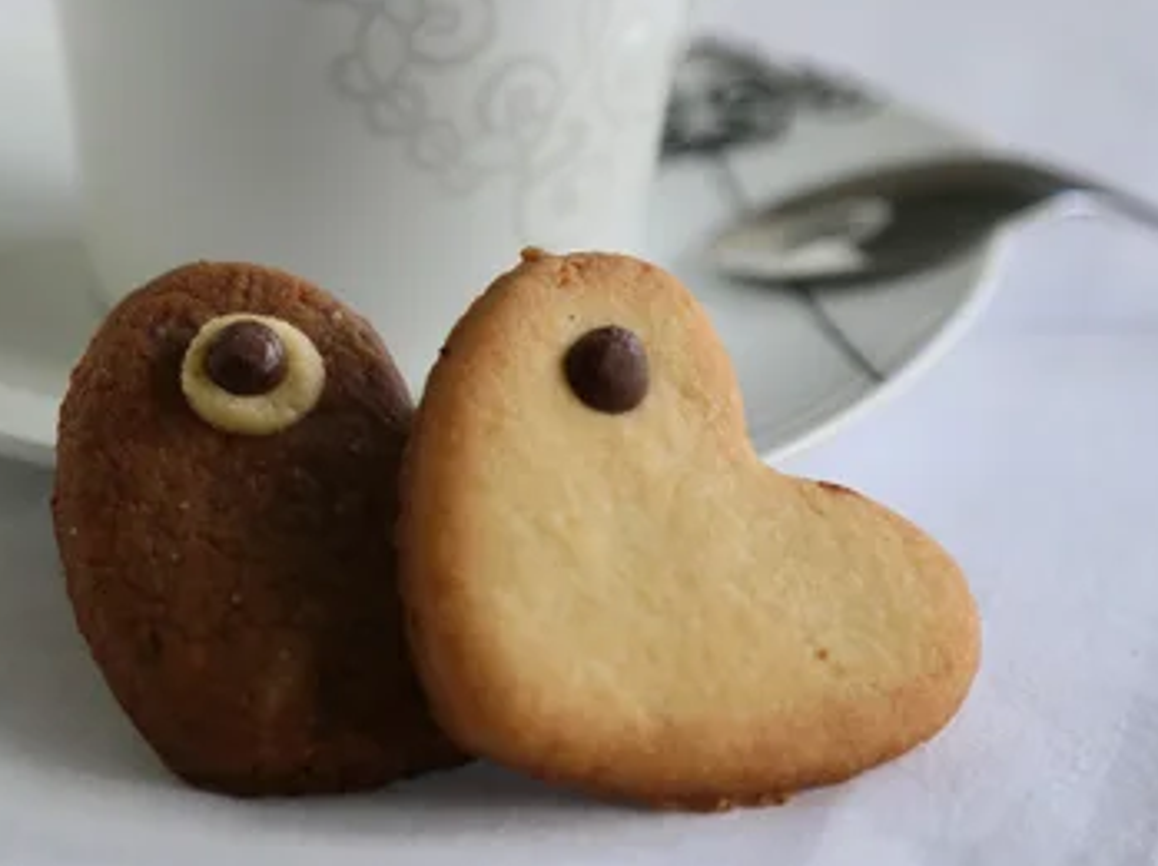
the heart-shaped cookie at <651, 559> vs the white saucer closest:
the heart-shaped cookie
